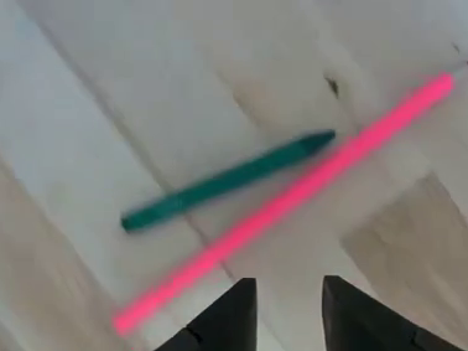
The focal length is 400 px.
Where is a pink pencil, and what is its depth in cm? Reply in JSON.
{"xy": [289, 197], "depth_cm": 16.0}
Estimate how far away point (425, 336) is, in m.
0.070
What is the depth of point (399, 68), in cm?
15.7
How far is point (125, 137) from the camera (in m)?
0.158
